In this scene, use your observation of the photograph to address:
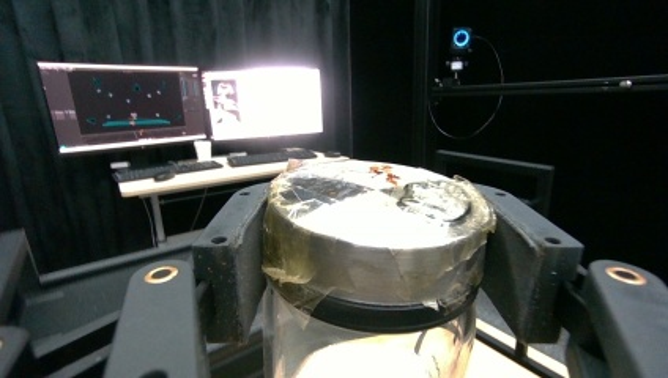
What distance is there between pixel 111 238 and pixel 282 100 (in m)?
1.233

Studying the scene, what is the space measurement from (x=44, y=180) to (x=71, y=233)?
0.297 m

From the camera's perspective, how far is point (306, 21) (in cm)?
227.0

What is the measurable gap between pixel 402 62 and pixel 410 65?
3.8 cm

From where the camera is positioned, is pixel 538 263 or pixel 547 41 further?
pixel 547 41

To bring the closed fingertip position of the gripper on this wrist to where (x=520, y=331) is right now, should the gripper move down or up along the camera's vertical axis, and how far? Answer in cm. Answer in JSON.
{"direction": "down", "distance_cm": 2.4}

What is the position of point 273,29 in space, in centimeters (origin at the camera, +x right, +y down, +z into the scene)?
(-38.5, -103.0, 218.3)

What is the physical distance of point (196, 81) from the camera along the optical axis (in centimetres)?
184.7

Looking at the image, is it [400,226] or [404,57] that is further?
[404,57]

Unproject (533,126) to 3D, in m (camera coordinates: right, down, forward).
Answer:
(0.688, -0.218, 1.173)

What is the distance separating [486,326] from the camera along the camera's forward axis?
575 mm

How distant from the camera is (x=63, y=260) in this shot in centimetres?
175.7

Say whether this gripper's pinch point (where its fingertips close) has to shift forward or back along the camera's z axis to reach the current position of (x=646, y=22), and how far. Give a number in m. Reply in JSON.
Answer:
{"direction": "forward", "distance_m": 0.793}

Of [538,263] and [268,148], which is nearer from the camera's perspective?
[538,263]

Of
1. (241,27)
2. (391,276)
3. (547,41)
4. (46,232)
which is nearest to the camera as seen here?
(391,276)

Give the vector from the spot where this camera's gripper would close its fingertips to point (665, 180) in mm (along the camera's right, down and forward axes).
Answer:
(855, -32, 772)

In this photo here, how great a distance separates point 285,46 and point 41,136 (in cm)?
142.2

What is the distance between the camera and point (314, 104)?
2.099 metres

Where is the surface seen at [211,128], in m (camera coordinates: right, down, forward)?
(-0.682, -0.346, 1.918)

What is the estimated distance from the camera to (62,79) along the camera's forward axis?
4.853ft

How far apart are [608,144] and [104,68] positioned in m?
1.999

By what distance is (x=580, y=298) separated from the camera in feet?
0.217

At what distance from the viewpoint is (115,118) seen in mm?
1627

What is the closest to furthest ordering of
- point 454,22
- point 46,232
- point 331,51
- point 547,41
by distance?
point 547,41
point 454,22
point 46,232
point 331,51

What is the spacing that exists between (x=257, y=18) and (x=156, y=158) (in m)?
1.063

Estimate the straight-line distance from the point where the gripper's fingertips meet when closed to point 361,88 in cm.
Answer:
138.2

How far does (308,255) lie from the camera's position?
0.235ft
